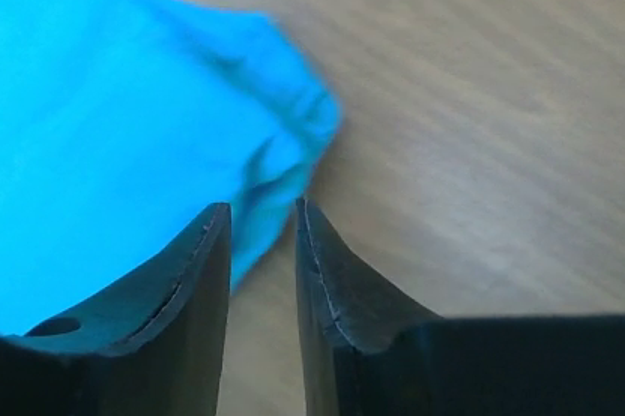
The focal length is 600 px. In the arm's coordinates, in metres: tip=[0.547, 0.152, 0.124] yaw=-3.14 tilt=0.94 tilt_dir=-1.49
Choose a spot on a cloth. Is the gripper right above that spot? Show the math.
Cloth: pixel (20, 117)
Spot straight below the gripper: (296, 200)
Error right in the image ≈ -0.106 m
Error up in the image ≈ 0.034 m
Image right, in the arm's axes = (cos(yaw), sin(yaw)) = (cos(-3.14), sin(-3.14)) = (-1.000, -0.002)
Image up, in the arm's axes = (-sin(yaw), cos(yaw)) = (0.002, -1.000)
Move = error right × image right + error up × image up = -0.106 × (-1.000, -0.002) + 0.034 × (0.002, -1.000) = (0.106, -0.034) m
Goal = tip + move = (0.547, 0.152) + (0.106, -0.034) = (0.653, 0.118) m
Length of the move = √(0.106² + (-0.034)²) = 0.111 m
Lined up (within 0.02 m)? 0.111 ≥ 0.02, so no
